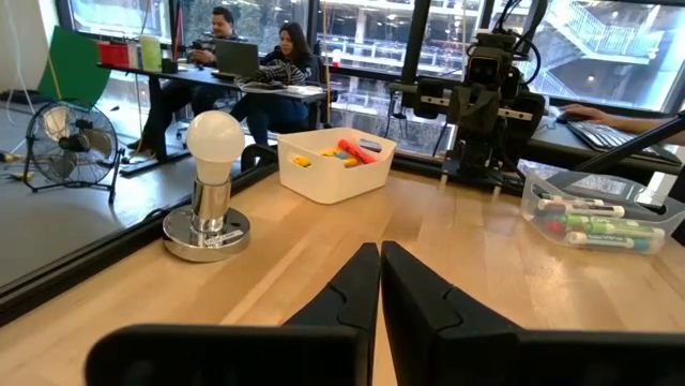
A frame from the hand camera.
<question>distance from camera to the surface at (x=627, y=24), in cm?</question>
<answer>232.0</answer>
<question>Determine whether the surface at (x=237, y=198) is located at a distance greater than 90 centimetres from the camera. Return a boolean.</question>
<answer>false</answer>
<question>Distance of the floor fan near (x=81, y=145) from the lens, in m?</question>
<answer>2.272</answer>
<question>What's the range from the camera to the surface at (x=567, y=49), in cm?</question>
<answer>245.3</answer>
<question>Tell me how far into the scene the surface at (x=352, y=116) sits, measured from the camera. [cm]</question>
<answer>294.3</answer>
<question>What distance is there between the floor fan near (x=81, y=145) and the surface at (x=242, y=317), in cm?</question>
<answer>260.0</answer>
